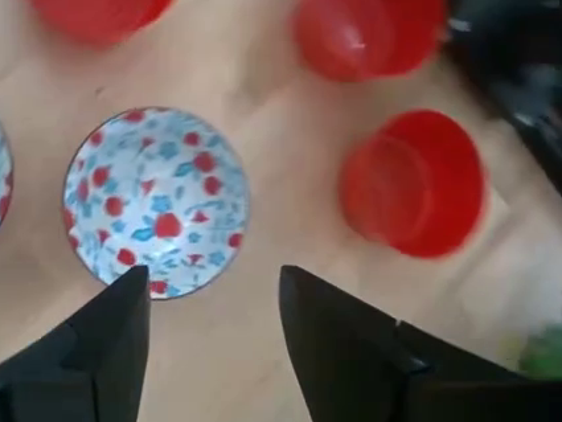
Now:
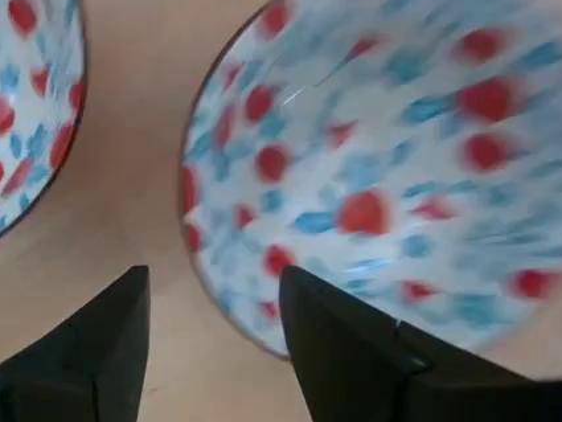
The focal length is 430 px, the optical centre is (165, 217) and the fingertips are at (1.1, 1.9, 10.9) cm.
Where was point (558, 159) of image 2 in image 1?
[233, 183]
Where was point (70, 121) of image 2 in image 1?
[6, 193]
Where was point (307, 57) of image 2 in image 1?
[121, 151]
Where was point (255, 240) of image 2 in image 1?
[112, 247]
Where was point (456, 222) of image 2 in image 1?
[208, 221]
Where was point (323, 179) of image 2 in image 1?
[144, 210]
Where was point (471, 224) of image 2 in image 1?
[213, 220]
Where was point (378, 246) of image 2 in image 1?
[177, 241]
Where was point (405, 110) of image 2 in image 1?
[175, 170]
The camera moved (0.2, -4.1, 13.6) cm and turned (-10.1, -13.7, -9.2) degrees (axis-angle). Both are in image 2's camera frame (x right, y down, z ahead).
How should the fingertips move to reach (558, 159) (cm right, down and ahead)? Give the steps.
Same point in image 1: (233, 183)
Lens distortion: small
Without the rotation = (233, 183) rotated by (10.1, 13.7, 9.2) degrees = (360, 121)
Shift in x = 360 − 558 = -198 px
Pixels from centre = 360 − 165 = 195 px
Depth = (focal length × move right − pixels from centre × move ahead) / shift = (430 × 0.2 − 195 × 13.6) / (-198) = (86 − 2652) / (-198) = -2566 / (-198) = 13.0 cm
Right of the camera ≈ 12.1 cm
Down from the camera ≈ -1.8 cm
From the fingertips = (right, down, depth) − fingertips = (12.1, -1.8, 13.0) − (1.1, 1.9, 10.9) = (11.0, -3.7, 2.1) cm
Would closing now pinch that exact spot? no
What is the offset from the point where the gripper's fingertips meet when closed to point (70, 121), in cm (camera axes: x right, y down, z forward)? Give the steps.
Same point in image 1: (6, 193)
Lens distortion: small
Without the rotation = (6, 193) rotated by (10.1, 13.7, 9.2) degrees = (124, 102)
Shift in x = 124 − 70 = 54 px
Pixels from centre = 124 − 165 = -41 px
Depth = (focal length × move right − pixels from centre × move ahead) / shift = (430 × 0.2 − (-41) × 13.6) / 54 = (86 − (-557.6)) / 54 = 643.6 / 54 = 11.9 cm
Right of the camera = (x − centre x) × depth / focal length = (70 − 165) × 11.9 / 430 = -2.6 cm
Down from the camera = (y − centre y) × depth / focal length = (121 − 217) × 11.9 / 430 = -2.7 cm
From the fingertips = (right, down, depth) − fingertips = (-2.6, -2.7, 11.9) − (1.1, 1.9, 10.9) = (-3.7, -4.6, 1.0) cm
Would closing now pinch that exact spot? no
